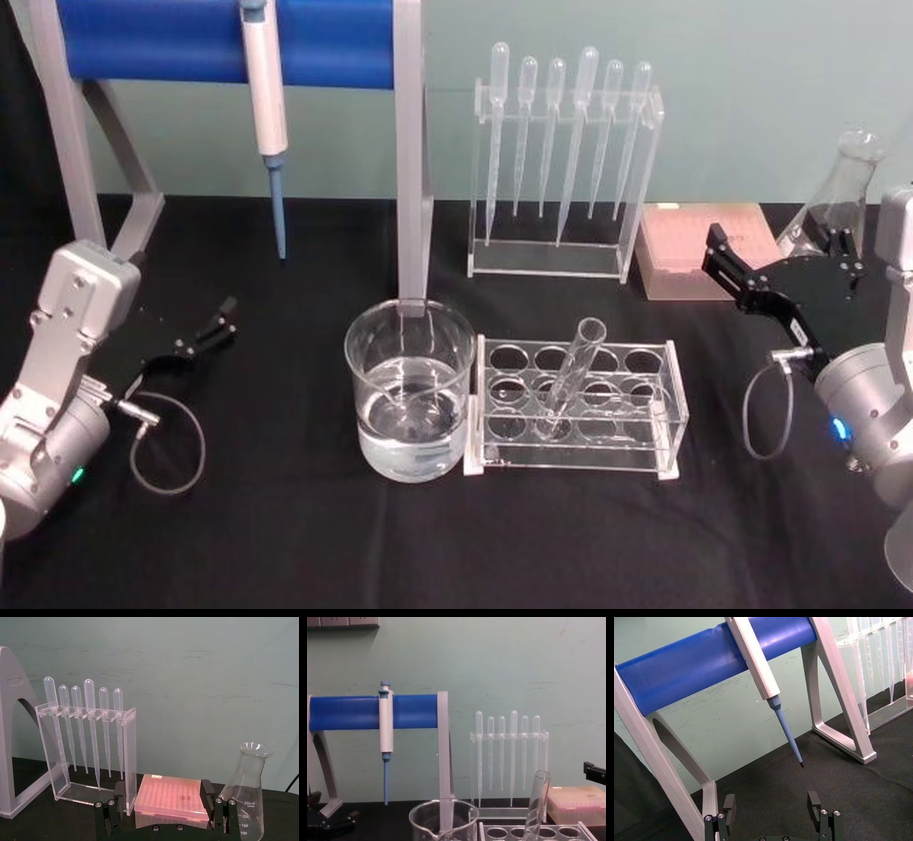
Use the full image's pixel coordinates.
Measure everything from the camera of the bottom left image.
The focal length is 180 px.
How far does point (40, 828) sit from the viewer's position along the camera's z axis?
301 mm

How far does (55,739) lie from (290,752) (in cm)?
75.9

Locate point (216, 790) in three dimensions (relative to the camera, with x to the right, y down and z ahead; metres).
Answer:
(0.148, 0.134, 0.399)

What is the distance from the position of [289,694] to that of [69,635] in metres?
0.760

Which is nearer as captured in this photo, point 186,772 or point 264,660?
point 264,660

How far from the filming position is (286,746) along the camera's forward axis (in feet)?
2.144

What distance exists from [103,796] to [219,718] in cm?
48.1

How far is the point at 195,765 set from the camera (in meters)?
0.748

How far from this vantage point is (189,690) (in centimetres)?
63.6

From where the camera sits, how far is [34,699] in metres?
0.338

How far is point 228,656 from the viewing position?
1.890ft

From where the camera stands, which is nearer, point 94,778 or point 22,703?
point 22,703

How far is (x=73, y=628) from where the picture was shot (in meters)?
0.618

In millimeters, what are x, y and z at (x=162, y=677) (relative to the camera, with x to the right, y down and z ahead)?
(47, -181, 634)

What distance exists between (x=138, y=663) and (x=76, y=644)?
0.227m

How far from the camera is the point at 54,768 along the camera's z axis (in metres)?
0.337

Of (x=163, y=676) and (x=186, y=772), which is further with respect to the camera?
(x=186, y=772)

